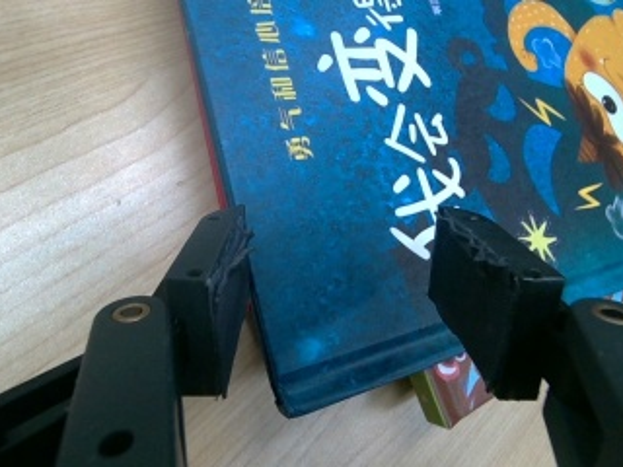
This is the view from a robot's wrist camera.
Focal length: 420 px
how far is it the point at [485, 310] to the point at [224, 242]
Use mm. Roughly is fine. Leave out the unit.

51

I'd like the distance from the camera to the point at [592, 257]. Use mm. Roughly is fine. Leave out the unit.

153

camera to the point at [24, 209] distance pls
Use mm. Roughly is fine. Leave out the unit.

114

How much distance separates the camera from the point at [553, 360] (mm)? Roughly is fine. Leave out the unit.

71

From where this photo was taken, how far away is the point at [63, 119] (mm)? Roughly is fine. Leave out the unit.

124

